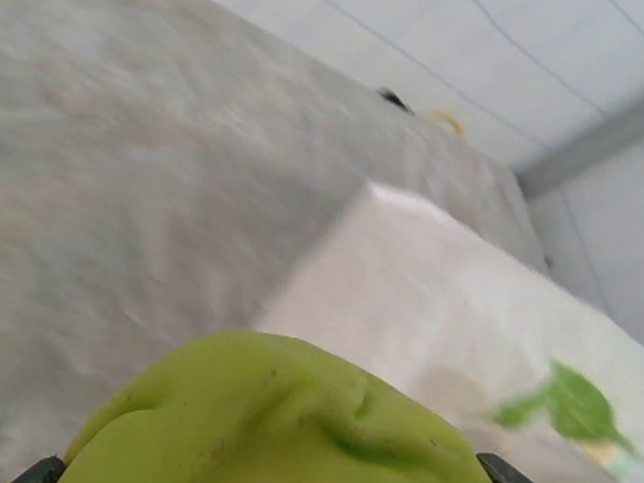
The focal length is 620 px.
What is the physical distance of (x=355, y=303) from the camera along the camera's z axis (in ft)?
0.689

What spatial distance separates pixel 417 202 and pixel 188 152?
0.197 m

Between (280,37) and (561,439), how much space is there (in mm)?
456

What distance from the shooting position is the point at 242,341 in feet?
0.298

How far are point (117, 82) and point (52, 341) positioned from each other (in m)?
0.180

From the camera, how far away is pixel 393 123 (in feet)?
2.001

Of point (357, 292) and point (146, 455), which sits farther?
point (357, 292)

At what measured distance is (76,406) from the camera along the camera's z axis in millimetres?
266

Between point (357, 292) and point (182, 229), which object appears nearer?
point (357, 292)

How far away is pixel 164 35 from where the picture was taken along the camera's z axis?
1.421ft

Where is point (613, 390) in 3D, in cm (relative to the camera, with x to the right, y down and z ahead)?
(9.5, 4.9, 21.0)

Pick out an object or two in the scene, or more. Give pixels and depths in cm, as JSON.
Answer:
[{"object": "yellow-green fruit", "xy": [277, 480], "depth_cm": 7.8}]

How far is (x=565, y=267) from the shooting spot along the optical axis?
77.1cm

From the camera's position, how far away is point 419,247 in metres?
0.220

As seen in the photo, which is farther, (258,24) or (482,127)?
(482,127)

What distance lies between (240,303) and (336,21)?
1.031 feet

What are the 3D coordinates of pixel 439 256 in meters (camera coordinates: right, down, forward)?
(0.040, 0.005, 0.218)

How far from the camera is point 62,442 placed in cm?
25.4
